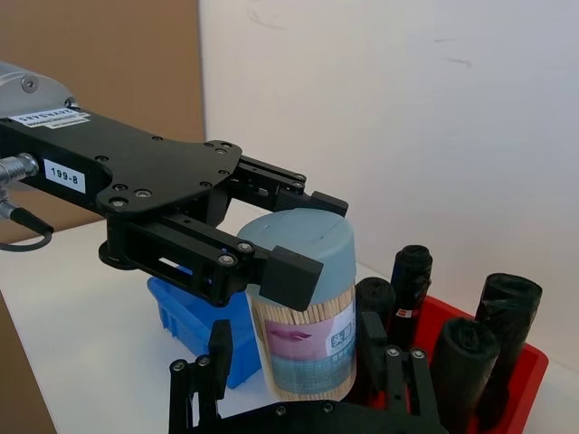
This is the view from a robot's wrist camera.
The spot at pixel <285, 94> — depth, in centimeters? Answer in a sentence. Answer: The distance between the lens and the spot at pixel <285, 94> is 66.9 cm.
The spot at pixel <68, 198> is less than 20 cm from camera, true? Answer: Yes.
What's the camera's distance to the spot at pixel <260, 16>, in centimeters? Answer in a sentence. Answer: Along the camera's viewing axis, the spot at pixel <260, 16> is 65.7 cm out.
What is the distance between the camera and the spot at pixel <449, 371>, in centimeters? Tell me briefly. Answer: The spot at pixel <449, 371> sits 26.6 cm from the camera.
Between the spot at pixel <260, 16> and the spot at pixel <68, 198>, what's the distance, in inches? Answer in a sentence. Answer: Measured point to point, the spot at pixel <260, 16> and the spot at pixel <68, 198> are 24.6 in apart.
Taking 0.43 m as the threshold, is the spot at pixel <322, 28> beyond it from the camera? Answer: Yes.
